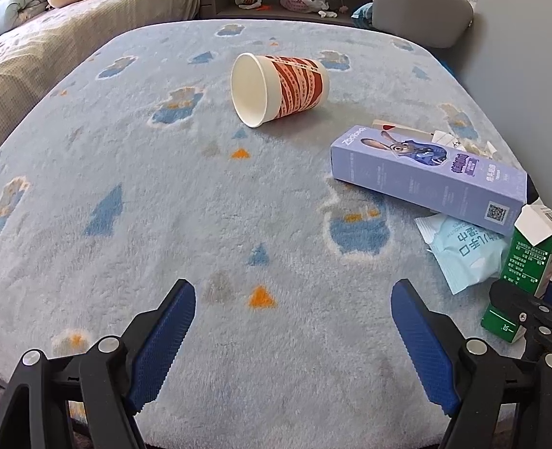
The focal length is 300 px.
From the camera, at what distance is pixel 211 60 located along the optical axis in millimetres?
381

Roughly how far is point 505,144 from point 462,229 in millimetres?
239

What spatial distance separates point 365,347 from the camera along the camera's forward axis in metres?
0.157

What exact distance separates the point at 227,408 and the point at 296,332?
0.059 meters

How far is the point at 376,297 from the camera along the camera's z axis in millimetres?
176

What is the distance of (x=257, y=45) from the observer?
42.3 cm

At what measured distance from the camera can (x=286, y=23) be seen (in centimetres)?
51.4

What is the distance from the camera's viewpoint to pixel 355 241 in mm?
202

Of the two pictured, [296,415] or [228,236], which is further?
[228,236]

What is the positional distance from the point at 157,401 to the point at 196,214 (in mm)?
130

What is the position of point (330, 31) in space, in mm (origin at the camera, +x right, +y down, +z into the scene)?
(104, -387, 499)

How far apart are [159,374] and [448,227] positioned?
0.196 metres

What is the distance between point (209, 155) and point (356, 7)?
150.0 cm

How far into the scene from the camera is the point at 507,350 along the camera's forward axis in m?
0.146

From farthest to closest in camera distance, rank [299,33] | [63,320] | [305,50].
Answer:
[299,33], [305,50], [63,320]

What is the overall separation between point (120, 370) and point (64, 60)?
0.747 meters

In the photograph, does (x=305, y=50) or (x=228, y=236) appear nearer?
(x=228, y=236)

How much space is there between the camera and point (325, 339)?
0.160 metres

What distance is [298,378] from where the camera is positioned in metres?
0.146

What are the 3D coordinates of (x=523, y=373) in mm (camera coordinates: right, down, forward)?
(71, 45, 56)

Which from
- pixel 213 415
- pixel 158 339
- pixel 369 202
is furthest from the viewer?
pixel 369 202

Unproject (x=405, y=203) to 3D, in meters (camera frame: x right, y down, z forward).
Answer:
(0.105, -0.017, 0.225)

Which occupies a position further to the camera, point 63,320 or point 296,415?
point 63,320
